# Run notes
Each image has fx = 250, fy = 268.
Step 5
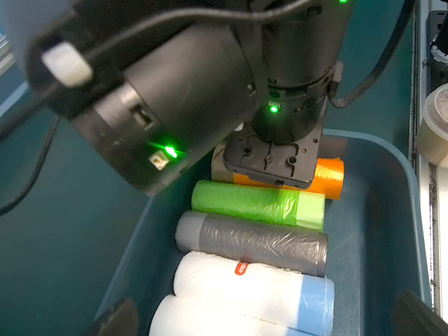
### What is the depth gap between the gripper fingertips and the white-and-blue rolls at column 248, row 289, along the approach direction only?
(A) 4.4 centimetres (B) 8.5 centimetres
(B)

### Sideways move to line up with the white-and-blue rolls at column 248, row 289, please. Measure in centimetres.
1.0 centimetres left.

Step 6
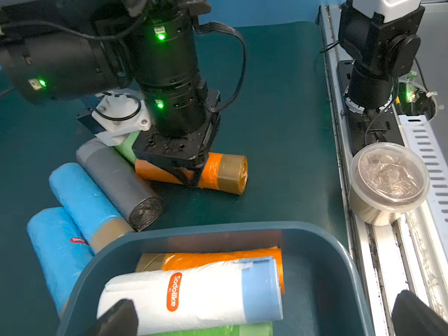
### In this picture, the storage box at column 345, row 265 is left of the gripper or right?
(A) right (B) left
(A)

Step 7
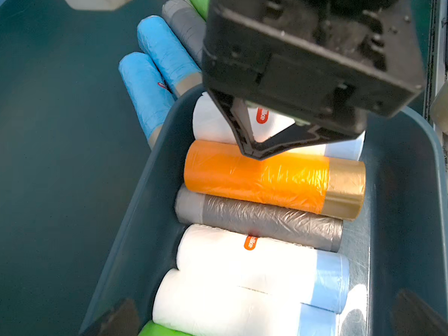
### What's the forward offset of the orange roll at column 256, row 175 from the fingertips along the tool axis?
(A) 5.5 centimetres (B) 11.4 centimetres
(B)

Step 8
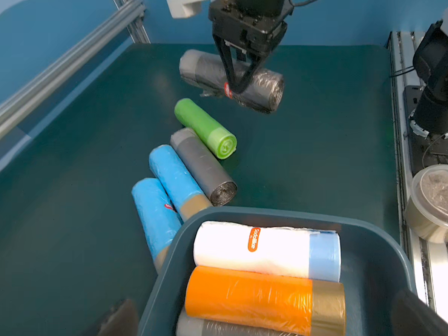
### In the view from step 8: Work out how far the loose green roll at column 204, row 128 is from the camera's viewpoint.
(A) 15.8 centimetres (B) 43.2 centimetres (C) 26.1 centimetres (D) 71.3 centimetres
(B)

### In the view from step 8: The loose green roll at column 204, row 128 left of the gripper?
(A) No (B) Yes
(B)

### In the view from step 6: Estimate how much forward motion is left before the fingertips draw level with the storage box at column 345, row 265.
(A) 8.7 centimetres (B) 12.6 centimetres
(A)

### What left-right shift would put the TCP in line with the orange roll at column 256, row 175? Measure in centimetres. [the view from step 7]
0.3 centimetres left.

